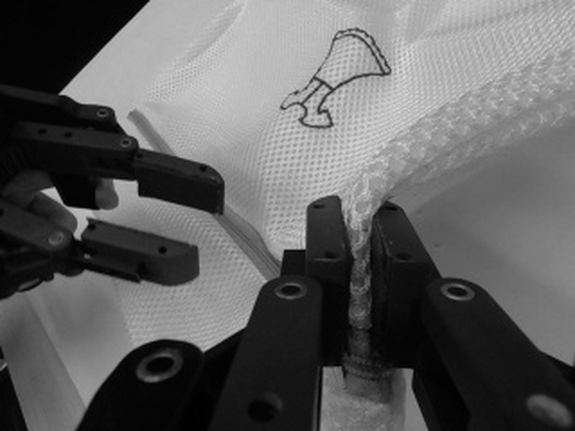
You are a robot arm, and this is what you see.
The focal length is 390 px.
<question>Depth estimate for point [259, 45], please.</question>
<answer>about 31.6 centimetres</answer>
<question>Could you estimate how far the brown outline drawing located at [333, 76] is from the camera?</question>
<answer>about 25.3 centimetres</answer>
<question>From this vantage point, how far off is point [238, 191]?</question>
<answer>about 25.5 centimetres</answer>
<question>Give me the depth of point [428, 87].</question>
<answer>about 21.8 centimetres</answer>
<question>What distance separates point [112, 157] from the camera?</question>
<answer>about 17.8 centimetres</answer>
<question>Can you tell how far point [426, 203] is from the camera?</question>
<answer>about 20.0 centimetres</answer>
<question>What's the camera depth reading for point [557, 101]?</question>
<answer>about 11.3 centimetres</answer>
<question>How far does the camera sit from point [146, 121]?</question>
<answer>about 35.7 centimetres</answer>
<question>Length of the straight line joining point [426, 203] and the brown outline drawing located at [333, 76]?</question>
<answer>about 10.9 centimetres</answer>
